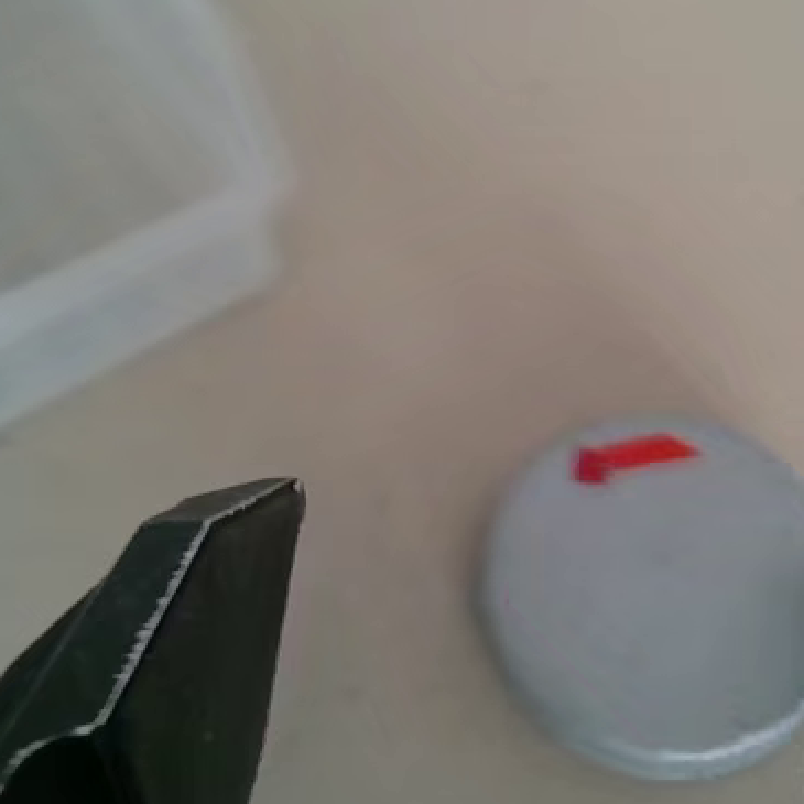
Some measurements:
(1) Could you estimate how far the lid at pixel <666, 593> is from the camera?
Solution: About 12.4 cm
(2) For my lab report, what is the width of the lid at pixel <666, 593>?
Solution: About 5.3 cm
